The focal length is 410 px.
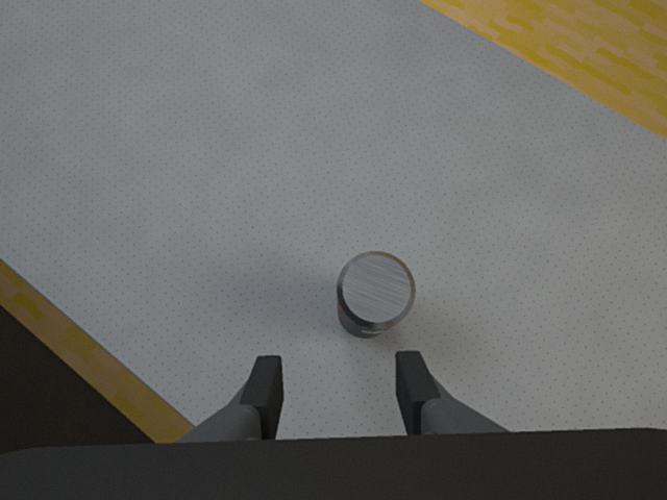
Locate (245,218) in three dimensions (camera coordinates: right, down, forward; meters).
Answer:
(-0.092, -0.033, 0.428)

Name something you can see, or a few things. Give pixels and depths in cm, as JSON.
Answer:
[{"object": "can", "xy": [373, 294], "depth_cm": 27.1}]

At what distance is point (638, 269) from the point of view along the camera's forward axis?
0.41m

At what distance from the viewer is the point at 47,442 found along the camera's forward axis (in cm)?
79.0

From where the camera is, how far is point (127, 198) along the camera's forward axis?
43.6 cm

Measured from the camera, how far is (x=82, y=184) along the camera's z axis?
441mm

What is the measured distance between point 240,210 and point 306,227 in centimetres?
7.3

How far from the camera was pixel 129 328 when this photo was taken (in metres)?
0.40

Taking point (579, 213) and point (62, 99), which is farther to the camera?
point (62, 99)

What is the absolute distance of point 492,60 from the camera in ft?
1.55

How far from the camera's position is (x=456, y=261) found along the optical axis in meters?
0.41

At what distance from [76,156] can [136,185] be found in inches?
3.07

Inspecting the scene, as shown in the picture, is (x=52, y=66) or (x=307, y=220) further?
(x=52, y=66)

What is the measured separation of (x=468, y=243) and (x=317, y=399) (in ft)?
0.70

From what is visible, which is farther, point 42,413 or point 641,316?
point 42,413

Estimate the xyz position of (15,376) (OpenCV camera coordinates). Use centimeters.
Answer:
(-70.6, 28.1, 91.1)

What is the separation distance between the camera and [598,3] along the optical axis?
1.42 metres

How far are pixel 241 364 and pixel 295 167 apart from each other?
0.21 m
